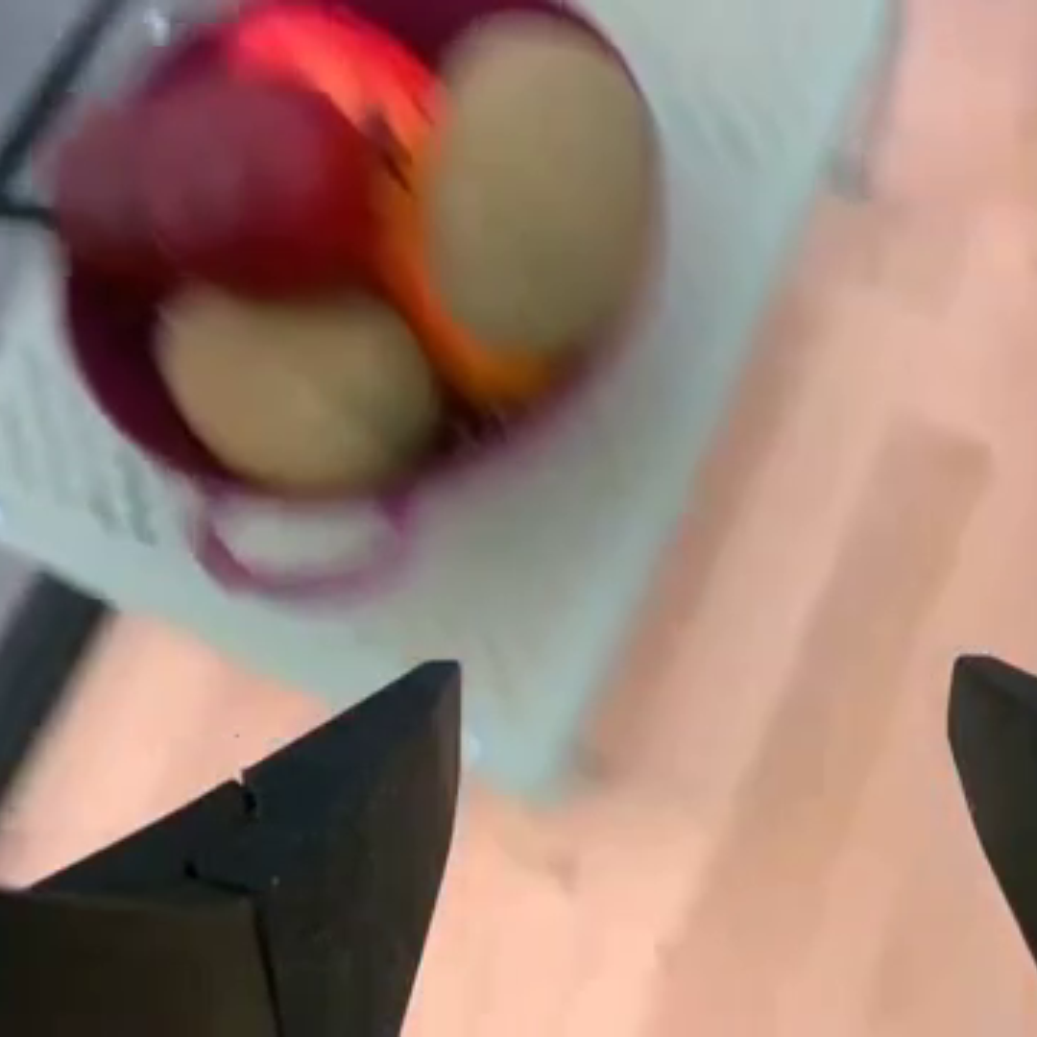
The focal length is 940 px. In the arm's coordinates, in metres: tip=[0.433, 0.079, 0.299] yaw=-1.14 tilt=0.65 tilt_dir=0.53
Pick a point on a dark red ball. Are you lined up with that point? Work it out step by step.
Dark red ball: at (205, 174)
Where the gripper would land if lowered vertically: (692, 777)
Error right in the image ~ -0.099 m
Error up in the image ~ 0.112 m
Image right, in the arm's axes = (cos(yaw), sin(yaw)) = (cos(-1.14), sin(-1.14)) = (0.418, -0.909)
Image up, in the arm's axes = (-sin(yaw), cos(yaw)) = (0.909, 0.418)
Move = error right * image right + error up * image up = -0.099 * (0.418, -0.909) + 0.112 * (0.909, 0.418) = (0.060, 0.137) m
Goal = tip + move = (0.433, 0.079) + (0.060, 0.137) = (0.493, 0.216) m
Distance to move = sqrt(0.060**2 + 0.137**2) = 0.150 m
Lined up (within 0.02 m)? 0.150 >= 0.02, so no
